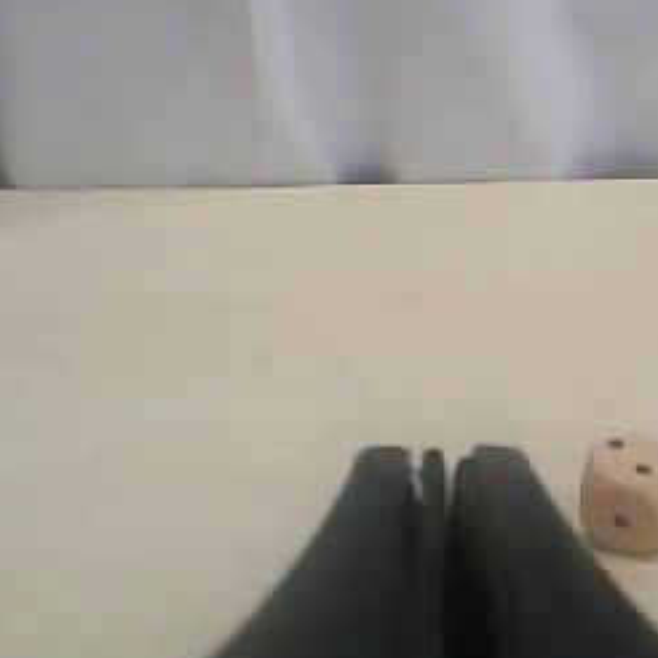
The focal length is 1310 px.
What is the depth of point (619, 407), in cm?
51.1
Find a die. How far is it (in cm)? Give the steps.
Position in the image: (629, 493)
Opposite edges: (619, 553), (638, 434)
Size in pixels = sqrt((638 - 619)^2 + (553 - 434)^2) = 121 px
Physical size: about 3.9 cm
Distance = focal length * physical size / size in pixels = 1310 * 3.9 / 121 = 42.2 cm
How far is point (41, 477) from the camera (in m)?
0.478
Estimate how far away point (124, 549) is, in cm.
44.3
